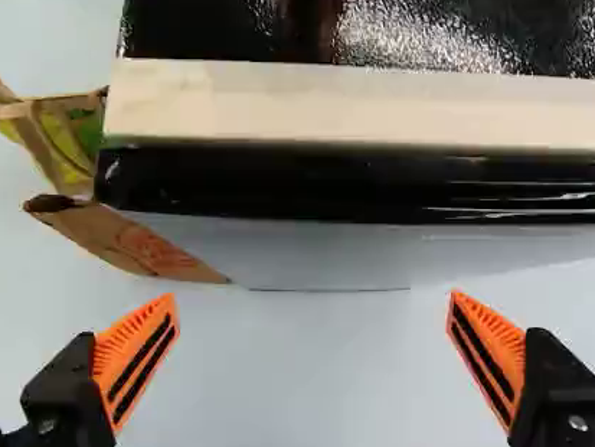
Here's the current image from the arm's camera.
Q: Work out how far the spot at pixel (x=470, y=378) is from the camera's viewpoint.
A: 91.8 centimetres
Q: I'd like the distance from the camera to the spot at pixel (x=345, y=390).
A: 89.2 centimetres
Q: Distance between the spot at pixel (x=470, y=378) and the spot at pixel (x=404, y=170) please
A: 94.4 centimetres
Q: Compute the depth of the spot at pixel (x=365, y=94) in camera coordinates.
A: 20.6 centimetres
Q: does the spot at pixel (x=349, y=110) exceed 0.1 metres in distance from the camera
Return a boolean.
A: true
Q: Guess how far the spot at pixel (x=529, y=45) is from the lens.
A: 22.2 centimetres
